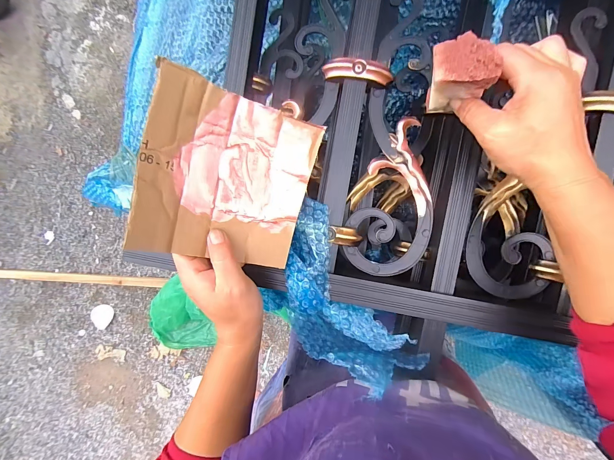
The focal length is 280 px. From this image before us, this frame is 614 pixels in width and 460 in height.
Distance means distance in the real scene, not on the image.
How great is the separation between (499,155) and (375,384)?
0.791 feet

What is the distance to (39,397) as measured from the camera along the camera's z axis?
1292 mm

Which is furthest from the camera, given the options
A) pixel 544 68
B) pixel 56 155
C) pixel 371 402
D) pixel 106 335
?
pixel 56 155

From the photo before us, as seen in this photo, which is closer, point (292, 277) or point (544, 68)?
point (544, 68)

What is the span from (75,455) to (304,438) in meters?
1.716

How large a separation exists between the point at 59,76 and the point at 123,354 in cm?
136.6

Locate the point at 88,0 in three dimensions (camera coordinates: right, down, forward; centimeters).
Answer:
(-109.6, -115.2, 139.8)

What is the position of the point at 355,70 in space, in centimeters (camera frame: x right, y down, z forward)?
(5.3, -17.3, 30.1)

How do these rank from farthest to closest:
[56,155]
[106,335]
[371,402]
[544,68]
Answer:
[56,155], [106,335], [371,402], [544,68]

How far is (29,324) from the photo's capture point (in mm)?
1298

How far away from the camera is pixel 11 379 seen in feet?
4.221

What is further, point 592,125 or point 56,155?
point 56,155

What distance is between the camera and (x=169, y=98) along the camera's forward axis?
8.95 inches

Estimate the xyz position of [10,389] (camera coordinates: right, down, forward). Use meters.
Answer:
(-1.383, 0.743, 1.298)

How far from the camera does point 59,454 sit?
1.291 m

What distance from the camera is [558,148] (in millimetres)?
214

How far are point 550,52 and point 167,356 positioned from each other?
1.503 meters

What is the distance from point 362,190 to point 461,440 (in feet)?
0.865

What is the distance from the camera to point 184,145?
24.8cm

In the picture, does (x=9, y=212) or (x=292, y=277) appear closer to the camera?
(x=292, y=277)

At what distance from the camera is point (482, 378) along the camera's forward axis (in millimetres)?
644

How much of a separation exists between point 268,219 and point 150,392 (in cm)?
138.9

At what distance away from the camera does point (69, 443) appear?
50.73 inches
